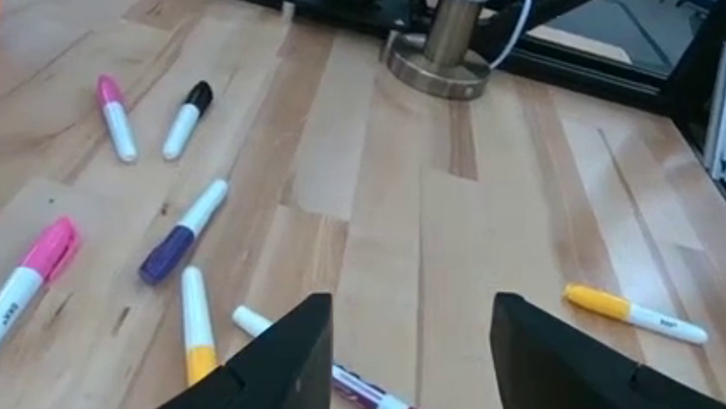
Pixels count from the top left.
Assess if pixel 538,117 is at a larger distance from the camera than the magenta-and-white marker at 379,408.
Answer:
yes
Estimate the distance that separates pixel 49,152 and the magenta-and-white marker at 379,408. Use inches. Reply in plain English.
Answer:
distance from pixel 49,152 to the magenta-and-white marker at 379,408 is roughly 9.4 in
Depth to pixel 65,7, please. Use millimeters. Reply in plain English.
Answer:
Measured from the camera, pixel 65,7 is 467 mm away.
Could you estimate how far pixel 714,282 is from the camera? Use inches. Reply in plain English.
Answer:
Pixel 714,282 sits 15.1 in from the camera.
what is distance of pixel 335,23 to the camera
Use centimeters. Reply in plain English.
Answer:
Pixel 335,23 sits 56.3 cm from the camera.
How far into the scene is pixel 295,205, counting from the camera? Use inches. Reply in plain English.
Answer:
Measured from the camera, pixel 295,205 is 13.5 in away.
